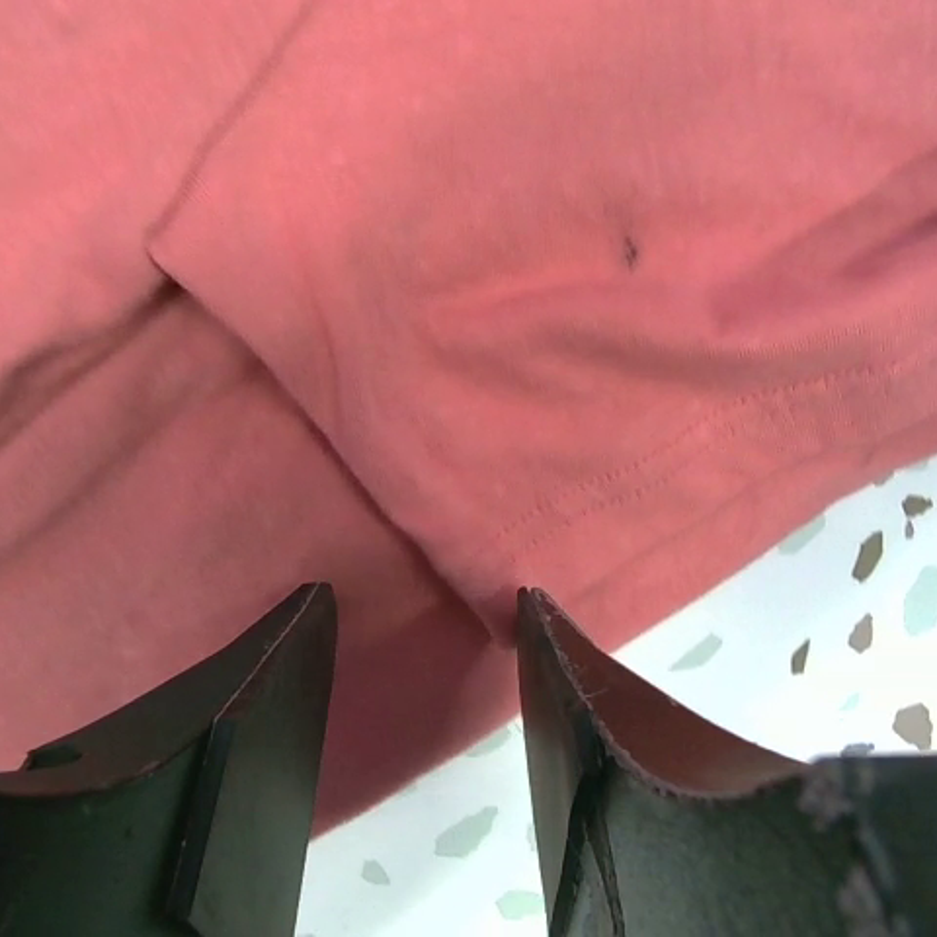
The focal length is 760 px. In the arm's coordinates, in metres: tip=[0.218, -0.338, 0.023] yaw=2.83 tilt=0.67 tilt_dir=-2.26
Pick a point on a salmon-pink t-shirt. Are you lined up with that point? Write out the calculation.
Salmon-pink t-shirt: at (611, 293)
Where the gripper would land if lowered straight down: (412, 583)
Gap right in the picture ≈ 0.039 m
Gap up in the picture ≈ 0.059 m
Picture right, in the arm's axes = (cos(yaw), sin(yaw)) = (cos(2.83), sin(2.83)) = (-0.952, 0.307)
Picture up, in the arm's axes = (-sin(yaw), cos(yaw)) = (-0.307, -0.952)
Move = gap right × picture right + gap up × picture up = 0.039 × (-0.952, 0.307) + 0.059 × (-0.307, -0.952) = (-0.055, -0.044) m
New position = tip + move = (0.218, -0.338) + (-0.055, -0.044) = (0.163, -0.382) m
Length of the move = √((-0.055)² + (-0.044)²) = 0.070 m
Lined up (within 0.02 m)? 0.070 ≥ 0.02, so no
